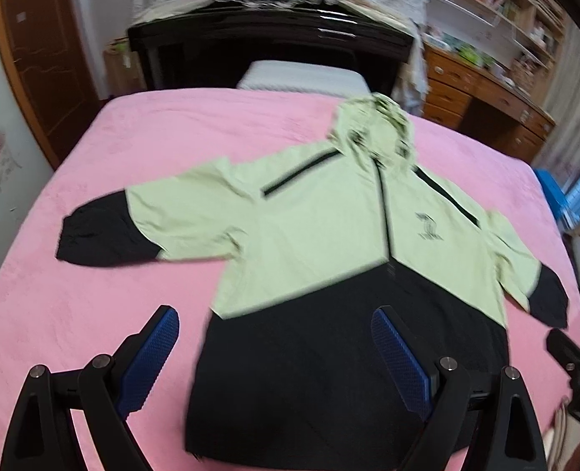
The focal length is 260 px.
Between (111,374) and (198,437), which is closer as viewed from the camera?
(111,374)

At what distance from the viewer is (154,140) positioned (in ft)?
1.859

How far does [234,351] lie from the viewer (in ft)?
1.052

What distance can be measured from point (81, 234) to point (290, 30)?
3.935 ft

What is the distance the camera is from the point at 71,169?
50.5 centimetres

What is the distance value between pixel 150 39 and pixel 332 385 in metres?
1.610

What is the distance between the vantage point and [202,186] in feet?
1.546

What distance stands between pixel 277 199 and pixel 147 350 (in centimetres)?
40.2

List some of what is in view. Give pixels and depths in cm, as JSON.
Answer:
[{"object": "hooded zip jacket", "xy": [315, 240], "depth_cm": 42.6}, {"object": "pink bed", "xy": [65, 311], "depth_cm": 31.8}]

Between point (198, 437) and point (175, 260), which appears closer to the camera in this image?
point (198, 437)

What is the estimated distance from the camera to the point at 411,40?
841 mm

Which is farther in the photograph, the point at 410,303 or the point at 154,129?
the point at 154,129

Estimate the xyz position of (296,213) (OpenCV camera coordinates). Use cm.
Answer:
(1.1, -3.8, 45.2)

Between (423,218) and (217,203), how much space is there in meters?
0.406

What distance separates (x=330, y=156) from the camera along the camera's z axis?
20.98 inches

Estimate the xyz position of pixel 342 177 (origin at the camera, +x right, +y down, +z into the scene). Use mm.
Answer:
(107, -118, 506)

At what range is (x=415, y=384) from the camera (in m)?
0.068

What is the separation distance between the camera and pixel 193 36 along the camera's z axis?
0.950 m
